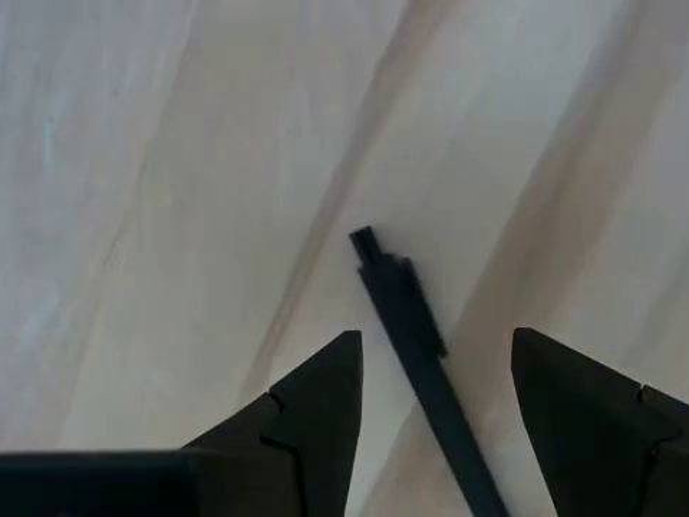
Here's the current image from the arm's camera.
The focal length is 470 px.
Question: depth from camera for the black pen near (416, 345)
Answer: 12.7 cm

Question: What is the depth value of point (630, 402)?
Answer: 6.4 cm

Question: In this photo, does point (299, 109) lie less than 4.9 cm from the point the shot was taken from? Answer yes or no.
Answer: No

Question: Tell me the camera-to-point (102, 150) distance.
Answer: 12.9 cm

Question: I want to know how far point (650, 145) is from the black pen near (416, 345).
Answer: 8.0 cm

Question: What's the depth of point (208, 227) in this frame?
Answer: 13.0 cm

